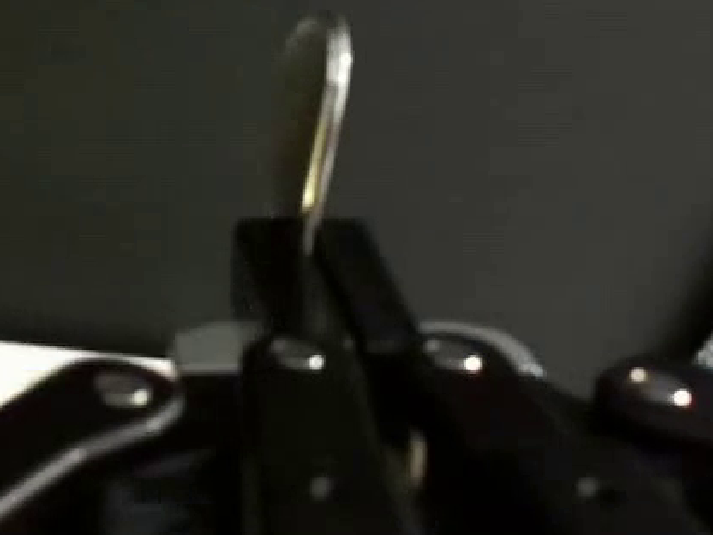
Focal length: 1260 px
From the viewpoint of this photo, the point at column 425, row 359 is 13.5cm away.
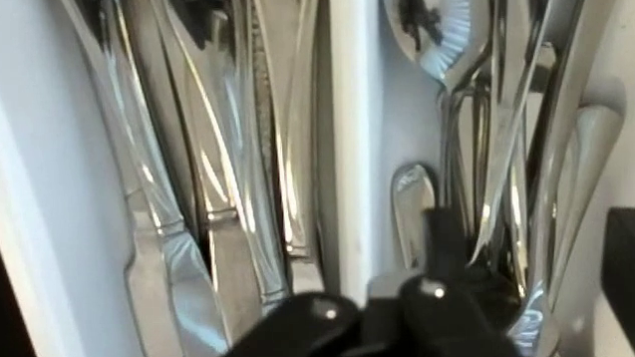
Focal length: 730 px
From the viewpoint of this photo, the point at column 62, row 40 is 20.7cm away.
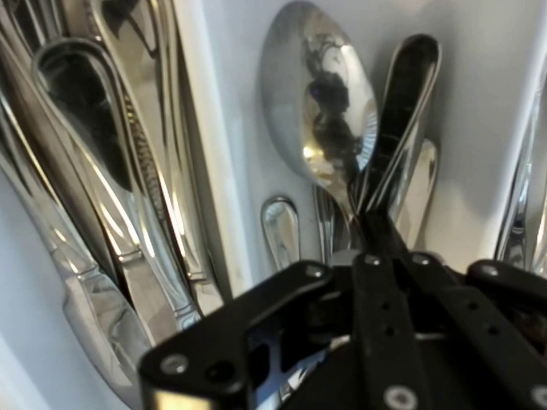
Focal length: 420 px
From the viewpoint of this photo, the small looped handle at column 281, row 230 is 17.0cm away.
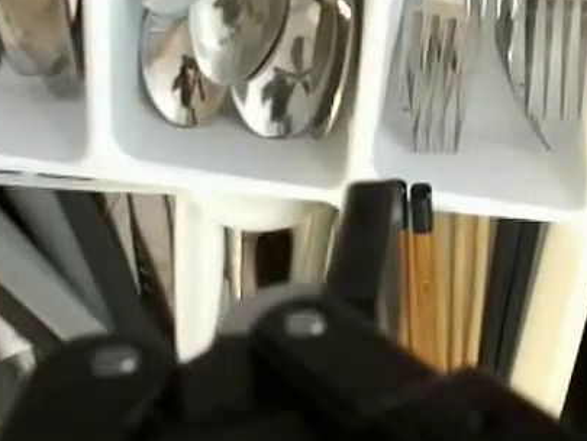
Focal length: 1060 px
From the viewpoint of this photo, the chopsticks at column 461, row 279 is 44.0cm away.
